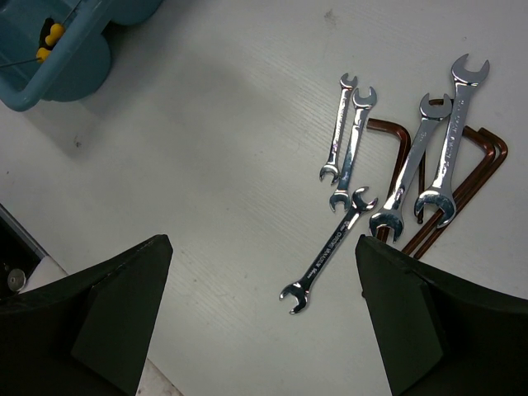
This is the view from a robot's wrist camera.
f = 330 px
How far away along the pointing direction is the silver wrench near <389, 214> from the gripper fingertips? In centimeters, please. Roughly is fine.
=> 11 centimeters
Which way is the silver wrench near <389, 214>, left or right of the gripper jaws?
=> right
